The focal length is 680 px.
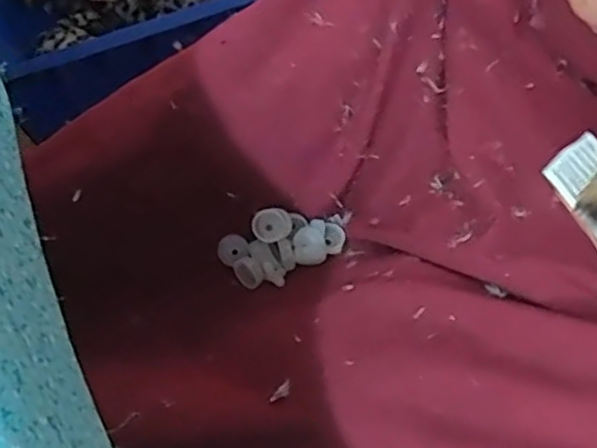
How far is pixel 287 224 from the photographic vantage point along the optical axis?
0.346 metres

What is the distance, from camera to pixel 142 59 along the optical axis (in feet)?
2.308

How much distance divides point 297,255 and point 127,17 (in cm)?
72.0

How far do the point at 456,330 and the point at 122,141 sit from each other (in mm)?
177

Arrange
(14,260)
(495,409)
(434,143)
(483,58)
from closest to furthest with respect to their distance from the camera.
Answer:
(14,260)
(495,409)
(483,58)
(434,143)

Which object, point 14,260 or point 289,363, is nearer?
point 14,260

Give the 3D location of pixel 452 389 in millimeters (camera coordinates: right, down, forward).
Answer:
(58, 63, 262)

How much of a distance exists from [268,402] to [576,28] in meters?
0.186

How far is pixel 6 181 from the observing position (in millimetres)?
178

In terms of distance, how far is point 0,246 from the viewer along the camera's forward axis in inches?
6.41

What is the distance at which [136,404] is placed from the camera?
285 millimetres

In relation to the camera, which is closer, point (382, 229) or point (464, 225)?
point (464, 225)

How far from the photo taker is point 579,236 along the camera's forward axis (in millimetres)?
266

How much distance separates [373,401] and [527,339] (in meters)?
0.065

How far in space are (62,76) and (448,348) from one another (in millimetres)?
538

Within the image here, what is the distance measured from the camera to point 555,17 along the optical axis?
0.266 meters

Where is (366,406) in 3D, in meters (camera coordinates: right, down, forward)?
(0.026, 0.069, 0.260)

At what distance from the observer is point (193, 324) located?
1.088 feet

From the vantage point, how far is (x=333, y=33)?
0.333 m

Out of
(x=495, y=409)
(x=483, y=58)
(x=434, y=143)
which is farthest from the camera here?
(x=434, y=143)

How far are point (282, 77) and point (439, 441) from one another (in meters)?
0.178

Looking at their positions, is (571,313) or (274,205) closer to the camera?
(571,313)

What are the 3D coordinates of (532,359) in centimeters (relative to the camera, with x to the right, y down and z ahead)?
(9.0, 5.2, 26.5)
